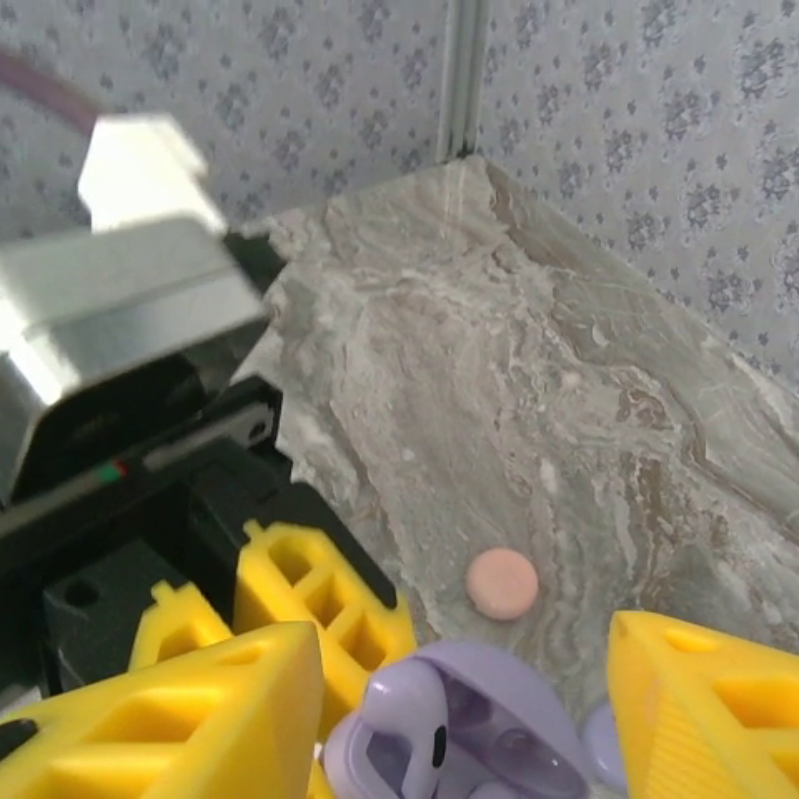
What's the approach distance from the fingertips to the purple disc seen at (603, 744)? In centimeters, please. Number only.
18.7
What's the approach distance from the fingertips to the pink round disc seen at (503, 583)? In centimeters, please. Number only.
27.6
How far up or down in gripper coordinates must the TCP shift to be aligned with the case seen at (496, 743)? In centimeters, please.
down: 4.7
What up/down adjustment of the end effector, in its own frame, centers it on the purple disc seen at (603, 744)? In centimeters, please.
down: 27.3
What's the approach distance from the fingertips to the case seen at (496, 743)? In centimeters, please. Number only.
2.0
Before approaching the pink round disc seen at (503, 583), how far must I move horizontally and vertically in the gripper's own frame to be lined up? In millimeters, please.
right: 32; down: 228
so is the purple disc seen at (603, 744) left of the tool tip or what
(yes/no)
no
